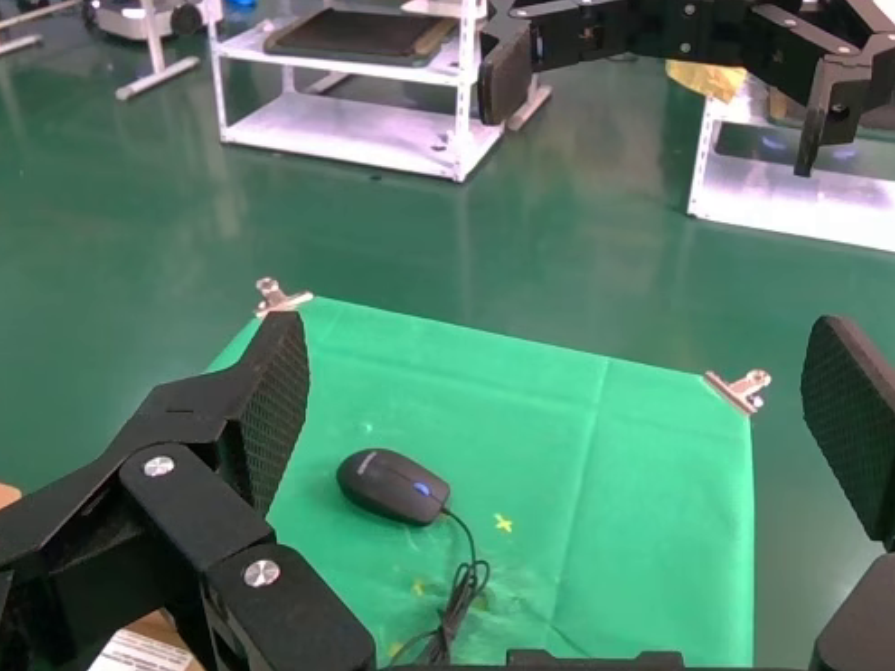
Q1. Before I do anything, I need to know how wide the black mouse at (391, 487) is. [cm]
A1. 5.4 cm

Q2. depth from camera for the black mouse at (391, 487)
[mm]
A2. 702 mm

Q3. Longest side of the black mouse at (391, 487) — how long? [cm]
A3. 10.2 cm

